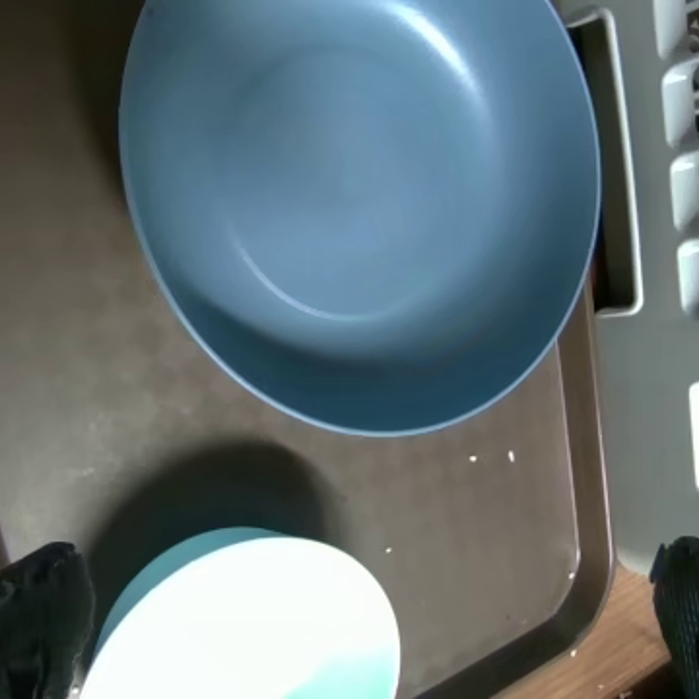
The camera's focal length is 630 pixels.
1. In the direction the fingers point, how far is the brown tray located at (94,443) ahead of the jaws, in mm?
~124 mm.
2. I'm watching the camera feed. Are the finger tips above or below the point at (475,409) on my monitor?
Below.
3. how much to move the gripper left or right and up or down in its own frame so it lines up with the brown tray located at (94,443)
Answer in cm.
Left by 10.1 cm, then down by 6.2 cm.
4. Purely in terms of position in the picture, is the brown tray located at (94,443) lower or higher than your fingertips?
Higher.
